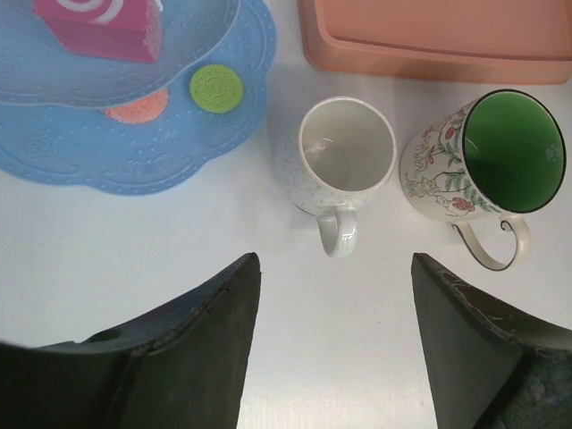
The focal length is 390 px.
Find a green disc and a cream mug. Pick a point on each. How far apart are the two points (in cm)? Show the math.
Green disc: at (216, 87), depth ≈ 33.9 cm
Cream mug: at (337, 152), depth ≈ 36.8 cm
Gap in the image plane ≈ 11.9 cm
Depth gap = 36.8 - 33.9 = 2.9 cm
Distance = √(gap in the image plane² + depth gap²) = √(11.9² + 2.9²) = 12.2 cm
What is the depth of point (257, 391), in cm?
33.3
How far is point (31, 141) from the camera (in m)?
0.298
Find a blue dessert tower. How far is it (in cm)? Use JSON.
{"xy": [120, 143], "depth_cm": 31.9}
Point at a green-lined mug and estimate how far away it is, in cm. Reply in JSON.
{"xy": [505, 152], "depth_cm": 36.7}
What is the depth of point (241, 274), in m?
0.119
